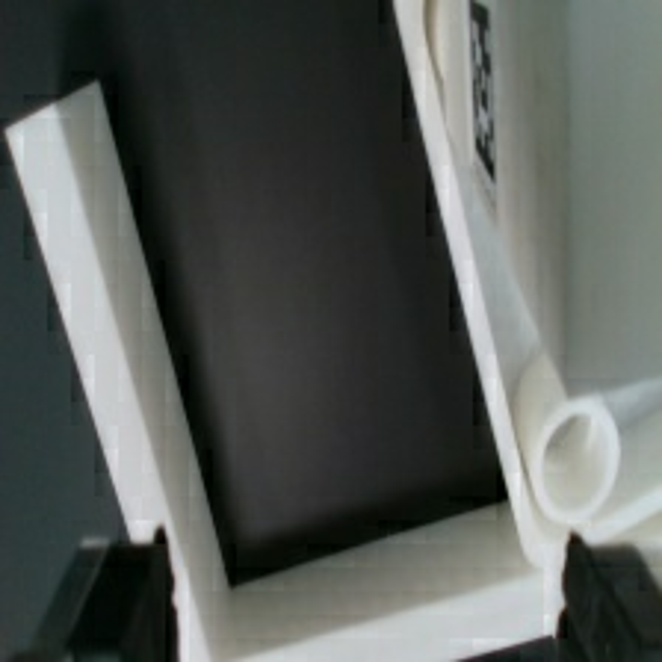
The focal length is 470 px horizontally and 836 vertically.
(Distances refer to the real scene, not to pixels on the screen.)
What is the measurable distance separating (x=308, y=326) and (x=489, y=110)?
12.0 cm

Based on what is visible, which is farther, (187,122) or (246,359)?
(246,359)

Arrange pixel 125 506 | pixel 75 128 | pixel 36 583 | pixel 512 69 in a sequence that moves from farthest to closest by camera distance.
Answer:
pixel 36 583 > pixel 125 506 > pixel 75 128 > pixel 512 69

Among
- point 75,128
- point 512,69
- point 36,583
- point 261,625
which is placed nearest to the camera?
point 512,69

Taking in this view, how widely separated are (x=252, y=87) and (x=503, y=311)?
4.59 inches

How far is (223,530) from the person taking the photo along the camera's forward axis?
9.38 inches

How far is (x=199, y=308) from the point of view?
0.21 metres

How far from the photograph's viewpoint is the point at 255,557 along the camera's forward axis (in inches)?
9.52

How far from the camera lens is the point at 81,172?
171mm

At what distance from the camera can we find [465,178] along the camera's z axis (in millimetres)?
188

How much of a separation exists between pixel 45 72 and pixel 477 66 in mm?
171

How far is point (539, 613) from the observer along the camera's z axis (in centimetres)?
20.1

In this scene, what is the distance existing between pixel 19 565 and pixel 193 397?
12.0 cm

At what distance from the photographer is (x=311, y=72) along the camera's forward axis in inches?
7.17

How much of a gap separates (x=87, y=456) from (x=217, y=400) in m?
0.07

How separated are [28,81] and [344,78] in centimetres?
12.8

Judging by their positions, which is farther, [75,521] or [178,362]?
[75,521]

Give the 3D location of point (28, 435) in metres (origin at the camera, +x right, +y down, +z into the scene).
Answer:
(-0.151, 0.031, 0.230)

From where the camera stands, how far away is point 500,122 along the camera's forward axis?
9.2cm

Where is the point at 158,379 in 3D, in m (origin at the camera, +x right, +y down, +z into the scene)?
(-0.078, 0.013, 0.204)

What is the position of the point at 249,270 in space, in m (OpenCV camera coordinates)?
(-0.038, -0.014, 0.203)

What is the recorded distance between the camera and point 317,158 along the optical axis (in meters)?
0.19

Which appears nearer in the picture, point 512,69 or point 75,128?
point 512,69
